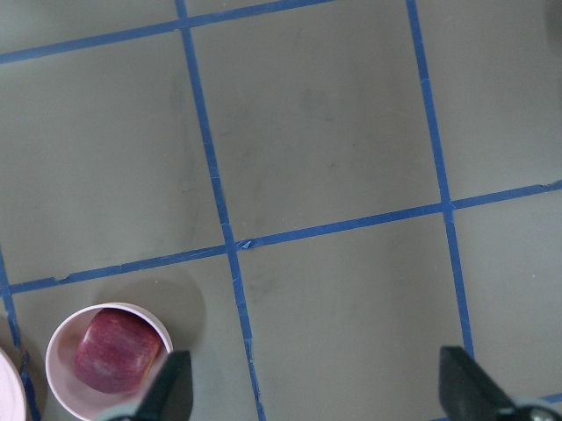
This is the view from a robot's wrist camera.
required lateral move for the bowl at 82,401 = left
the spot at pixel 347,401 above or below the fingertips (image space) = below
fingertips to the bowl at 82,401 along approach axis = 222 millimetres
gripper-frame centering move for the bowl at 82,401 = left by 210 millimetres; down by 153 millimetres
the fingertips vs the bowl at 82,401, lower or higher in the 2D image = higher
